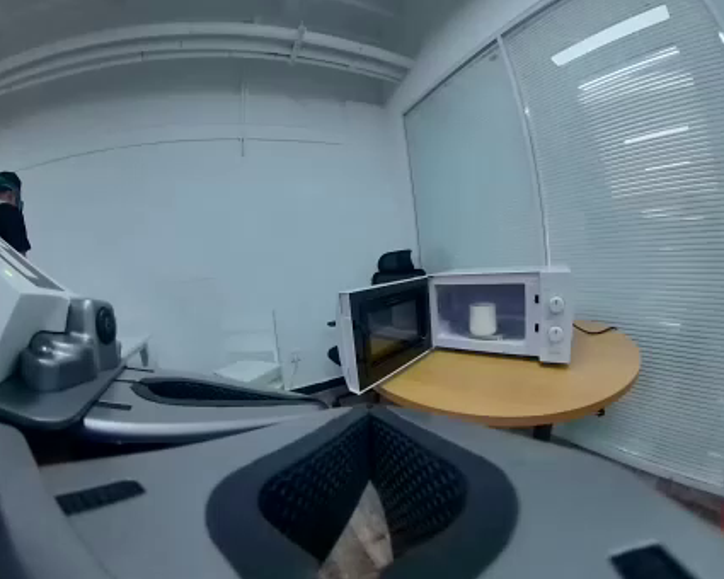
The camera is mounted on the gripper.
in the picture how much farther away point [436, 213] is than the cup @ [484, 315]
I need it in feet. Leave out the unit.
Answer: 4.0
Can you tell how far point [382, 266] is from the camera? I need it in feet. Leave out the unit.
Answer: 7.2
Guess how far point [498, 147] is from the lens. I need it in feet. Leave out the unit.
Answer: 4.5
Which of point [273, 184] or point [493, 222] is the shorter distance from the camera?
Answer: point [493, 222]
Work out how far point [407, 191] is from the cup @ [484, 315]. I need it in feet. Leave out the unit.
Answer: 5.8
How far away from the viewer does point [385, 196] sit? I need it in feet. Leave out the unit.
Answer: 7.8
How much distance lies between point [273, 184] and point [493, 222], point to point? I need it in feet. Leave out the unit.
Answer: 5.6
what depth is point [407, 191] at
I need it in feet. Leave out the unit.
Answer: 7.4
